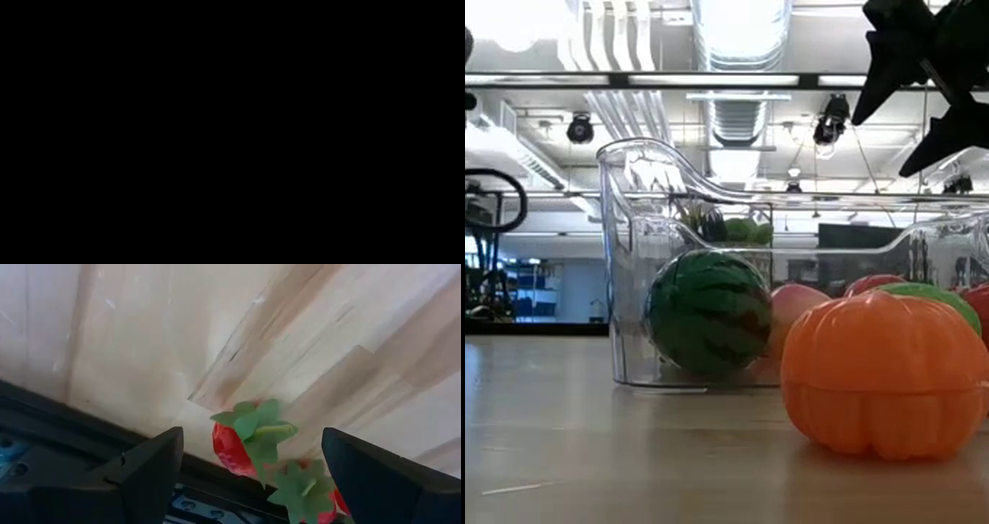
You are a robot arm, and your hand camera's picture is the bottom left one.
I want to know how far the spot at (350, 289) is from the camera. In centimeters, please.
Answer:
8.1
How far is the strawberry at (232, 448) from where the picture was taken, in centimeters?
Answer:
11.1
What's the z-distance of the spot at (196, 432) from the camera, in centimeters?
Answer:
13.8
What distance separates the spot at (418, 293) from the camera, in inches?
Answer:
3.2
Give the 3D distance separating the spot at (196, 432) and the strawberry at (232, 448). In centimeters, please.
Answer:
3.5
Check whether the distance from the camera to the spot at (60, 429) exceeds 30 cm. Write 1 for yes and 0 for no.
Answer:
0
